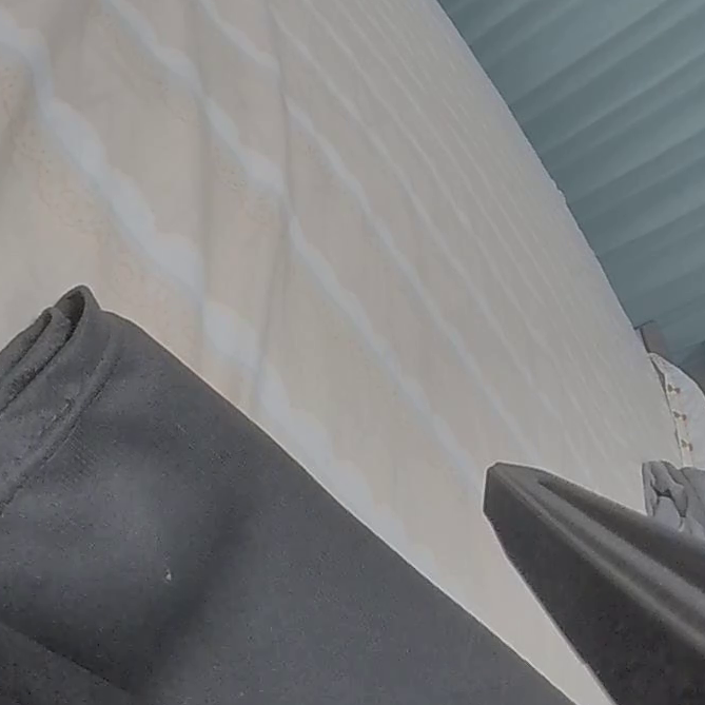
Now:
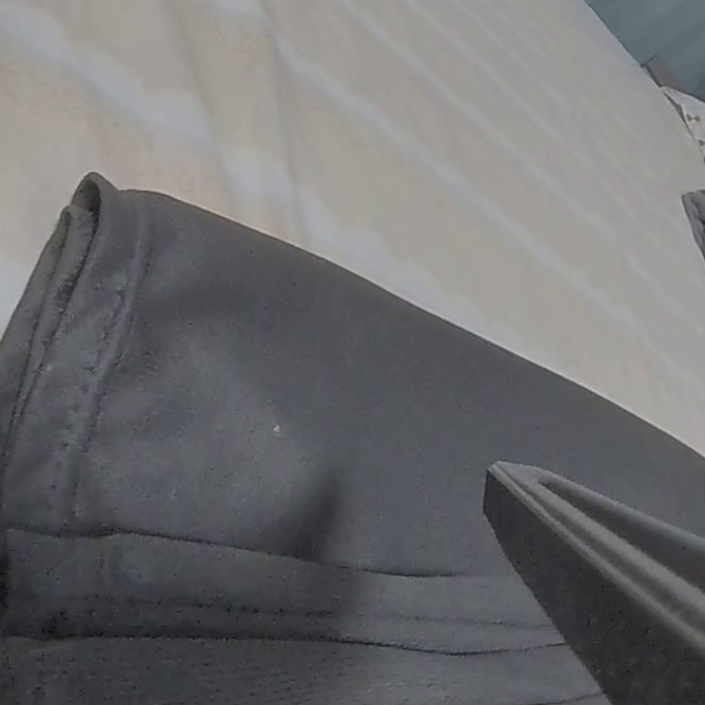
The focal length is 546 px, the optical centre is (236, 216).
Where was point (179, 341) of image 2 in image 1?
[107, 464]
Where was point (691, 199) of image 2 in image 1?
[651, 469]
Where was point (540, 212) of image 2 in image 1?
[491, 447]
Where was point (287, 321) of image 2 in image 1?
[212, 480]
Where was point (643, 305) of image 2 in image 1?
hidden
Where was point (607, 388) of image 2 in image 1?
[513, 634]
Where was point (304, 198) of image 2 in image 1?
[266, 371]
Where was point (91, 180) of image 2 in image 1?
[80, 292]
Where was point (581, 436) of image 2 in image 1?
[471, 674]
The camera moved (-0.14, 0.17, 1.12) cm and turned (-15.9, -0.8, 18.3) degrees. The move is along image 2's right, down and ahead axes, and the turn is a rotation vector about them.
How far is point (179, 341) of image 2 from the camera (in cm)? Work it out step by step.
Match in image 1: (107, 464)
Lens distortion: too large to triangulate
Estimated depth ≈ 11.6 cm
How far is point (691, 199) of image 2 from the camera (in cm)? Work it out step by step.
Match in image 1: (651, 469)
Lens distortion: too large to triangulate
Estimated depth ≈ 62.6 cm
